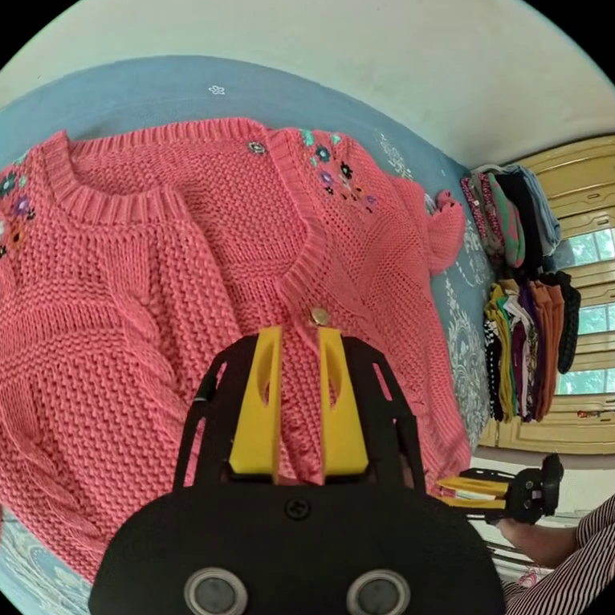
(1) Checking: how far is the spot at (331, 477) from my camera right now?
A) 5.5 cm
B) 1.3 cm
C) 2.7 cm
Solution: A
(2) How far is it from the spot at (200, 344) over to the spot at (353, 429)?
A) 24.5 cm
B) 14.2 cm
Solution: B
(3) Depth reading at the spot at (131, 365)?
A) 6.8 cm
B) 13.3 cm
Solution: B
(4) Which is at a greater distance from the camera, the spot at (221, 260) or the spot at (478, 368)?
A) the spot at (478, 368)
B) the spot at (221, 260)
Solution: A
